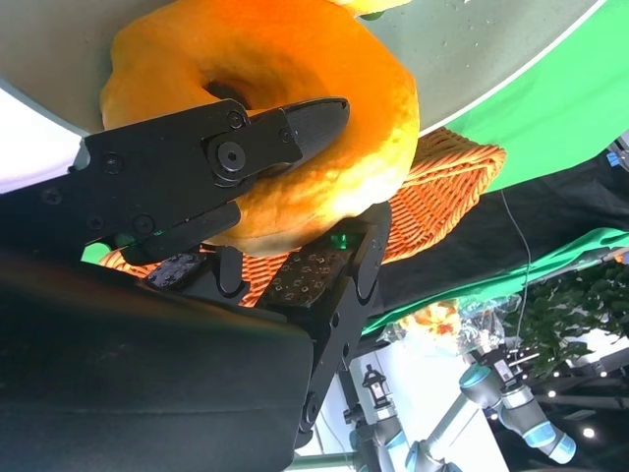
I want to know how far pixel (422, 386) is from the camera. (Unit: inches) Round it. around 70 inches
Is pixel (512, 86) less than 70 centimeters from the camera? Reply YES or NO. YES
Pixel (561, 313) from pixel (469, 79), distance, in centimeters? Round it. around 434 centimeters
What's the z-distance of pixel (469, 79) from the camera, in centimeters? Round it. around 18 centimeters
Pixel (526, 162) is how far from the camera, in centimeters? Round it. around 51 centimeters
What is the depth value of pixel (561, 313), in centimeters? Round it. around 375 centimeters
